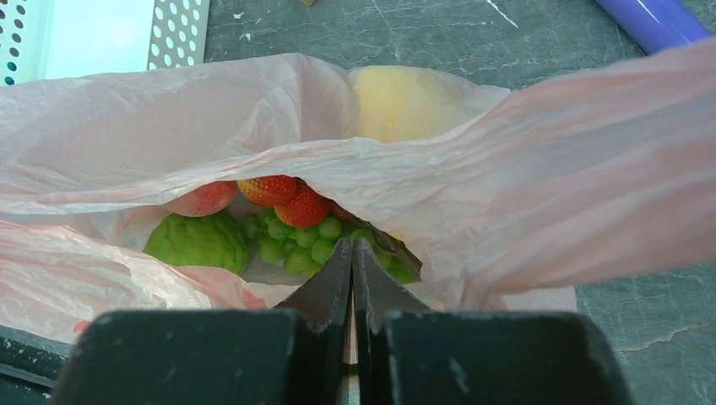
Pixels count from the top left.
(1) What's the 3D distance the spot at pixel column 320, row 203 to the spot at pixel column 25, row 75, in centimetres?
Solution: Approximately 34.6 cm.
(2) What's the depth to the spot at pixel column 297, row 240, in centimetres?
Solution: Approximately 27.7 cm.
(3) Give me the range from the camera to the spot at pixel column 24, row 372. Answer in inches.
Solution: Approximately 13.6 in.
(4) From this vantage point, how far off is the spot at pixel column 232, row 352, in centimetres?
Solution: Approximately 3.1 cm.
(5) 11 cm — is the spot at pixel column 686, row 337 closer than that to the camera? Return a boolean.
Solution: False
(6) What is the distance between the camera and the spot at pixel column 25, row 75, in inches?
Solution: Approximately 14.2 in.
